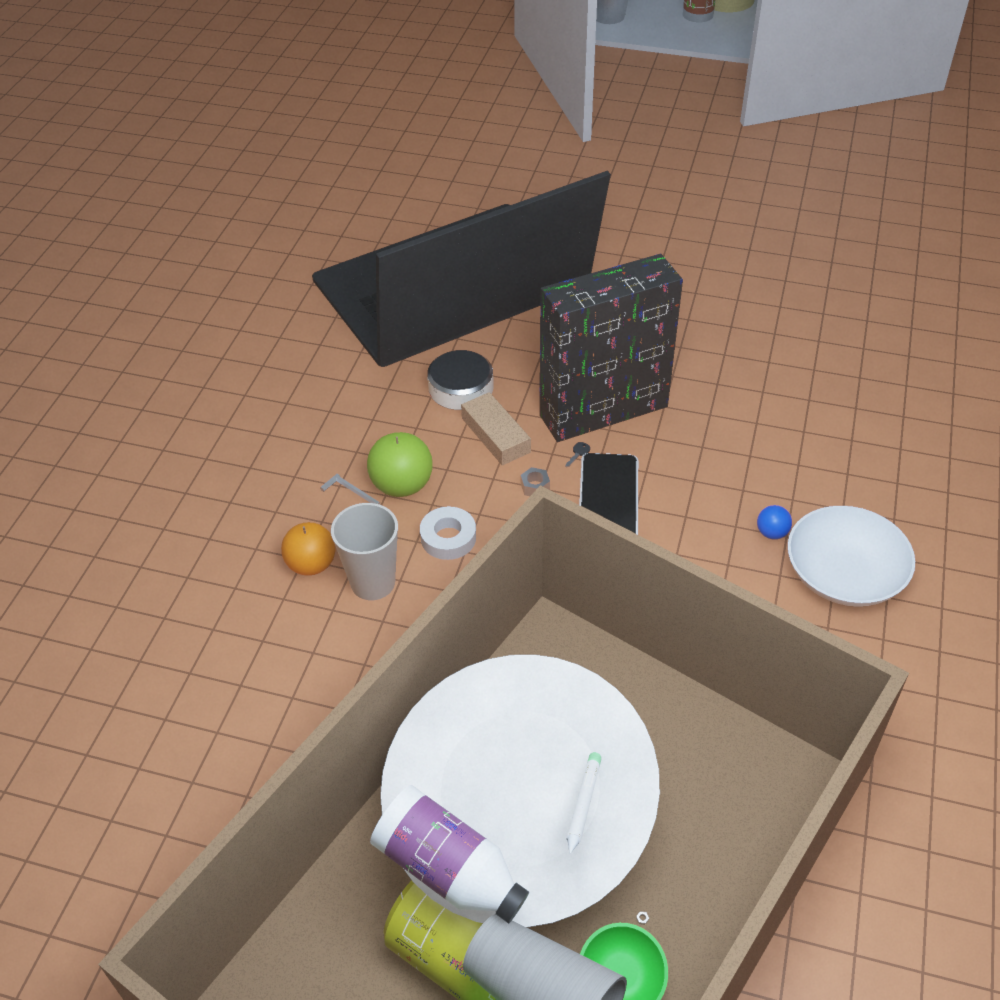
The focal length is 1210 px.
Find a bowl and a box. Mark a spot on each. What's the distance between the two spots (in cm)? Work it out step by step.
Bowl: at (630, 959), depth ≈ 107.7 cm
Box: at (496, 428), depth ≈ 150.4 cm
Offset in the image plane ≈ 51.1 cm
Depth offset = 150.4 − 107.7 = 42.7 cm
Distance = √(offset in the image plane² + depth offset²) = √(51.1² + 42.7²) = 66.6 cm
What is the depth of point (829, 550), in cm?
139.5
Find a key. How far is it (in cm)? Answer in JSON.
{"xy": [578, 452], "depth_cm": 150.7}
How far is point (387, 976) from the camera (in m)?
1.083
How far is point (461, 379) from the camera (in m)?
1.552
